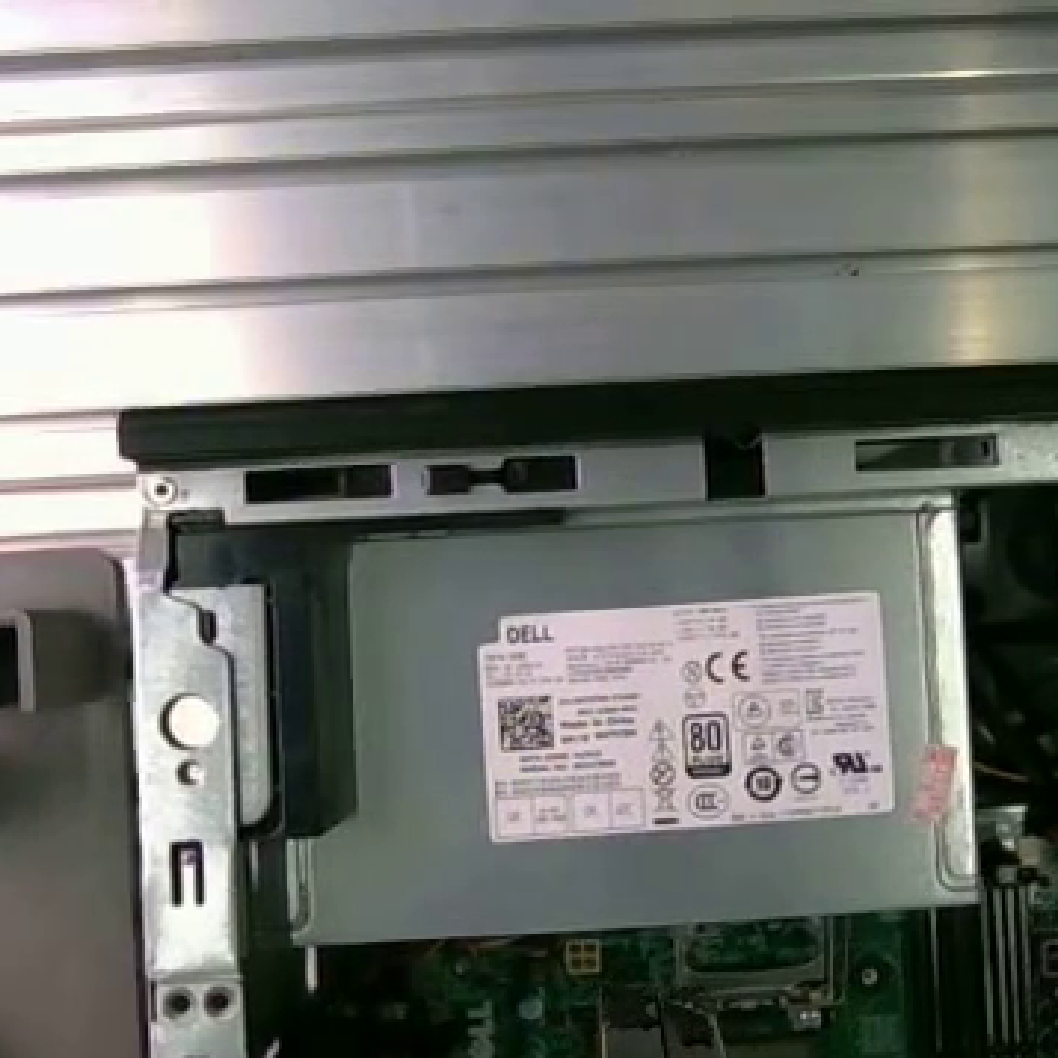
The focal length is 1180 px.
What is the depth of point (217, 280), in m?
0.381
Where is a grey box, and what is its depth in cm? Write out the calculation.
Pixel: (416, 869)
Endpoints: (357, 739), (963, 699)
Apparent size = sqrt((963 - 357)^2 + (739 - 699)^2) = 607 px
Actual size: about 11.5 cm
Distance = focal length * actual size / apparent size = 1180 * 11.5 / 607 = 22.4 cm
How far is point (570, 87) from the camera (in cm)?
38.6
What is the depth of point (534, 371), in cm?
38.3
